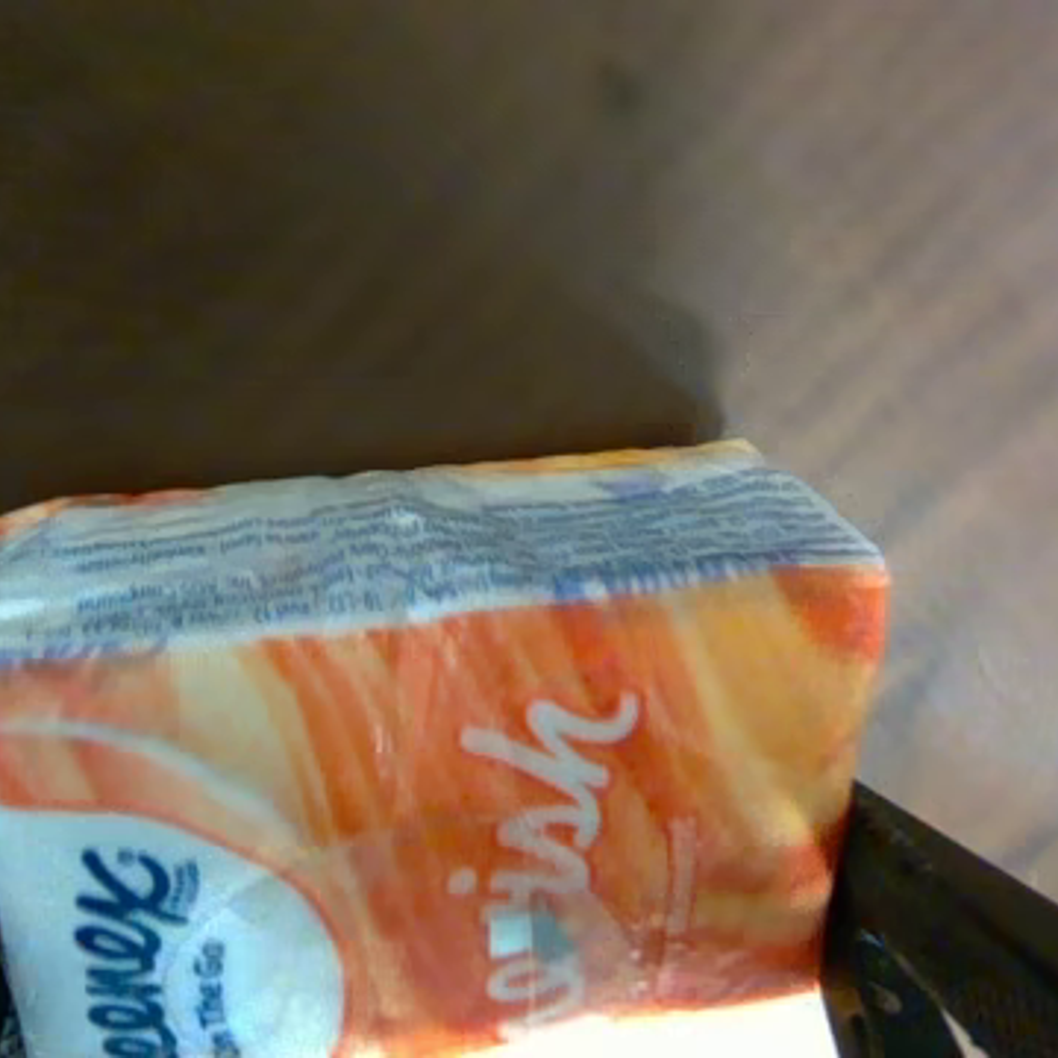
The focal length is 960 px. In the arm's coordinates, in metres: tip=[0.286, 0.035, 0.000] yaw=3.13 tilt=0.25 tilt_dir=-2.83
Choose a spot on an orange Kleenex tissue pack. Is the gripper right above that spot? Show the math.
Orange Kleenex tissue pack: pixel (415, 739)
Spot straight below the gripper: (403, 875)
Error right in the image: about -0.003 m
Error up in the image: about 0.027 m
Image right, in the arm's axes = (cos(yaw), sin(yaw)) = (cos(3.13), sin(3.13)) = (-1.000, 0.012)
Image up, in the arm's axes = (-sin(yaw), cos(yaw)) = (-0.012, -1.000)
Move = error right * image right + error up * image up = -0.003 * (-1.000, 0.012) + 0.027 * (-0.012, -1.000) = (0.003, -0.027) m
Target = tip + move = (0.286, 0.035) + (0.003, -0.027) = (0.289, 0.008) m
Distance to move = sqrt(0.003^2 + (-0.027)^2) = 0.027 m
Lined up (within 0.02 m)? 0.027 >= 0.02, so no
